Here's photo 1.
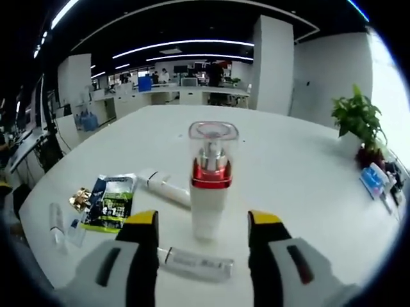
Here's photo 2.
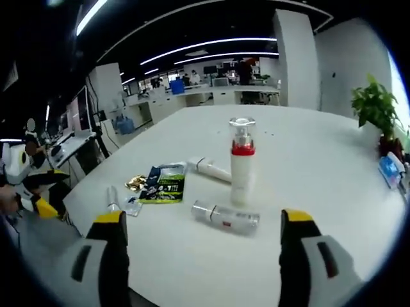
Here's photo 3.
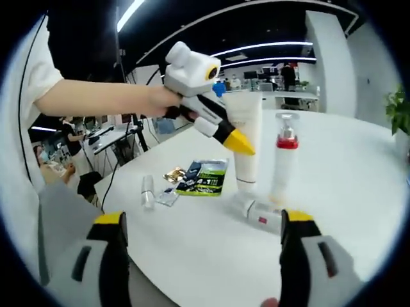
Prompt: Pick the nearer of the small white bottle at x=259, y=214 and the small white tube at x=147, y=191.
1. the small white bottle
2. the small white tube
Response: 1. the small white bottle

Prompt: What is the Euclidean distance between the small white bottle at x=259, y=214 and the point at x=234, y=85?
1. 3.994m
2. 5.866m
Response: 2. 5.866m

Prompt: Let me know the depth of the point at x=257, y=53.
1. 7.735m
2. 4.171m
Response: 2. 4.171m

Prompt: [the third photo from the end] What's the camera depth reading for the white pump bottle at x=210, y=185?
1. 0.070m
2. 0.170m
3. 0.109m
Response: 3. 0.109m

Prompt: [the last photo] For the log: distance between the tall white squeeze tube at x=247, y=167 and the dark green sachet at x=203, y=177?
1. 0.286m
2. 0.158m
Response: 2. 0.158m

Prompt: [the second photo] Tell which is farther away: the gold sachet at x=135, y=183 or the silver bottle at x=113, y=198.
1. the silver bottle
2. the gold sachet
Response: 2. the gold sachet

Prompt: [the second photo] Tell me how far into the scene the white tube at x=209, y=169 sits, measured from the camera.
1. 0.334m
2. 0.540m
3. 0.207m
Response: 1. 0.334m

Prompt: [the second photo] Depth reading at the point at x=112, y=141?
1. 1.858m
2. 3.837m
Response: 1. 1.858m

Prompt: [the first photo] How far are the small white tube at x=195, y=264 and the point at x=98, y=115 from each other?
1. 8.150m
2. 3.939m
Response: 2. 3.939m

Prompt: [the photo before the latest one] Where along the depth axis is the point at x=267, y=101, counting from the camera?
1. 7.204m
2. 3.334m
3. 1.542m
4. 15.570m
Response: 2. 3.334m

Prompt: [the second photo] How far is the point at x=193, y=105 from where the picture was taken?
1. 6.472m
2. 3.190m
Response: 2. 3.190m

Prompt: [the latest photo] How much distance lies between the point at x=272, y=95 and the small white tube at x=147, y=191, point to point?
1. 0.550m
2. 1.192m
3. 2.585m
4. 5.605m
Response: 3. 2.585m

